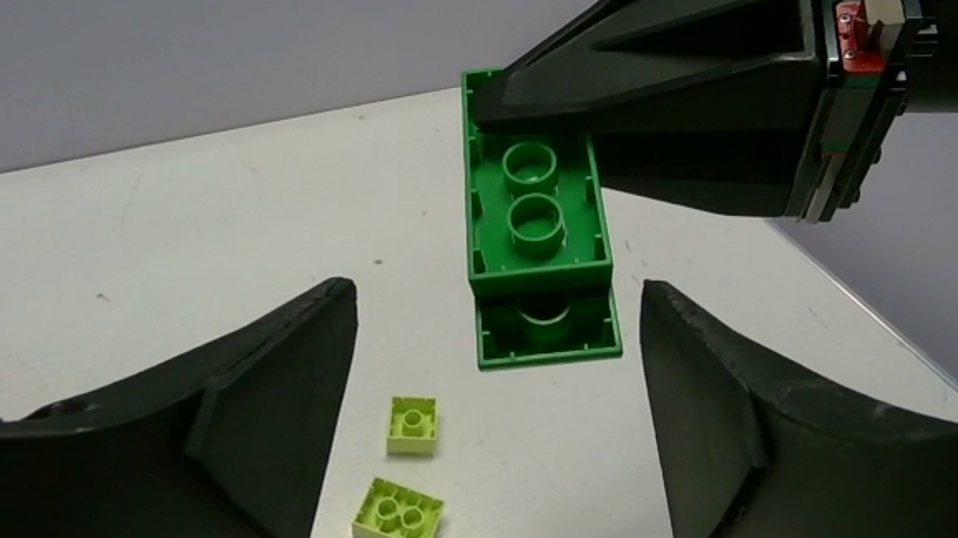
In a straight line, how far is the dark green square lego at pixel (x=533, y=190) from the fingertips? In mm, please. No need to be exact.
25

